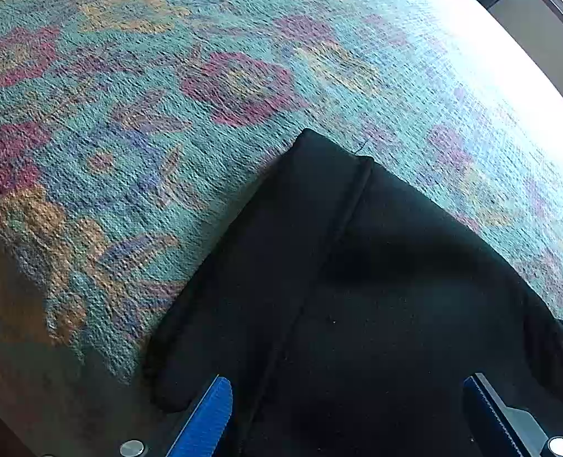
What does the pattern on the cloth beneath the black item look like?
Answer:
It has a busy, multicoloured floral-looking pattern with pink, blue and orange patches.
Is the black pants at column 389, row 316 more distant from the camera than 60 millimetres?
Answer:
Yep
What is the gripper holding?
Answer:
Nothing; its fingers are apart.
Is the gap between the camera and the patterned bedspread at column 167, row 83 smaller than 400 millimetres?
Answer:
Yep
Find the distance between the point at column 360, row 250 and the camera. No need to be exact. Write numbers in words.
Answer:
One hundred forty-eight millimetres
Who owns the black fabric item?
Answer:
Can't tell from the photo.
What's the length of the vector from the patterned bedspread at column 167, row 83 to the black pants at column 389, row 316? No need to be exact. Write numbers in words.
Answer:
One hundred seventy-six millimetres
